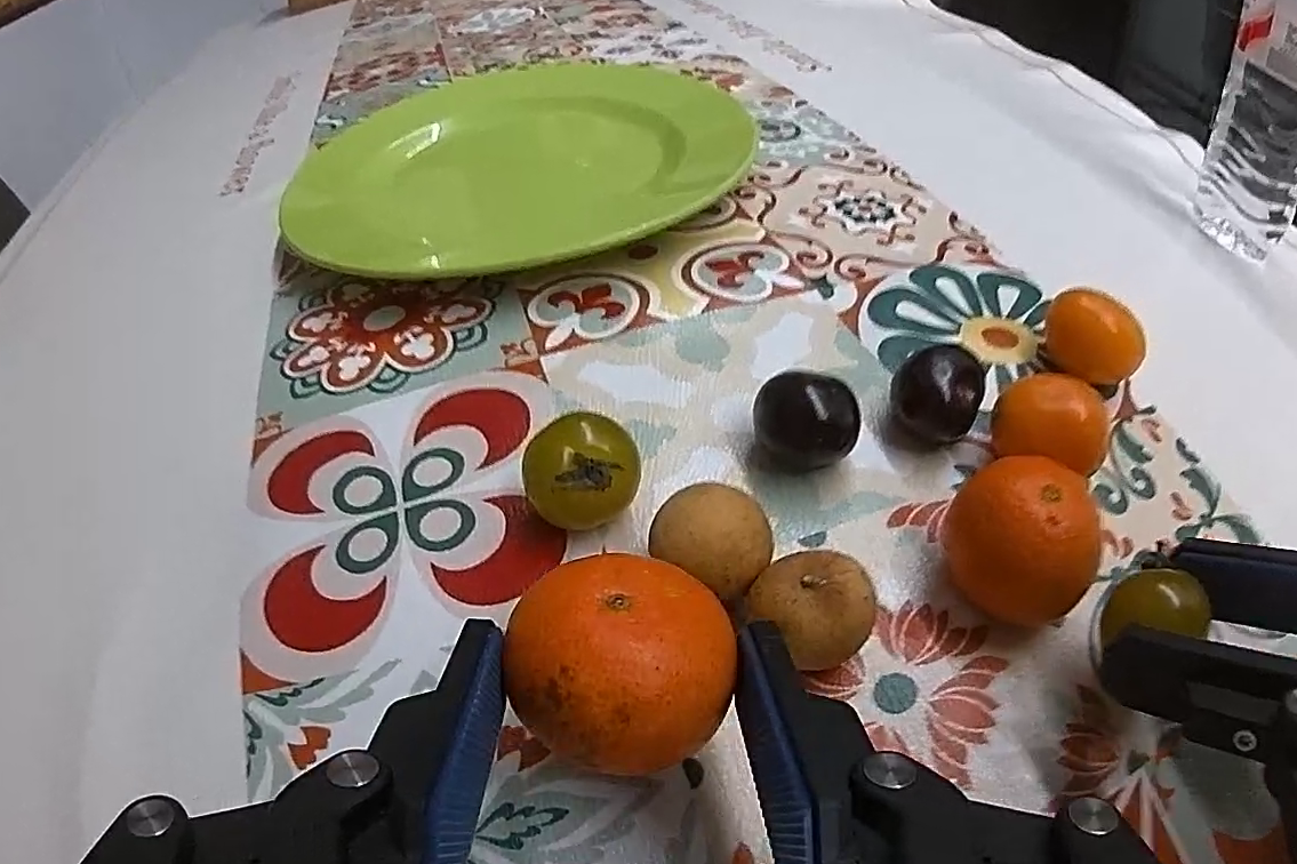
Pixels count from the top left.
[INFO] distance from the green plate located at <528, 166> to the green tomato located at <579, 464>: 201 mm
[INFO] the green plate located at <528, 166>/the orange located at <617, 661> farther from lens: the green plate
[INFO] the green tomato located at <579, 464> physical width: 28 mm
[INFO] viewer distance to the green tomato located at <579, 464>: 161 mm
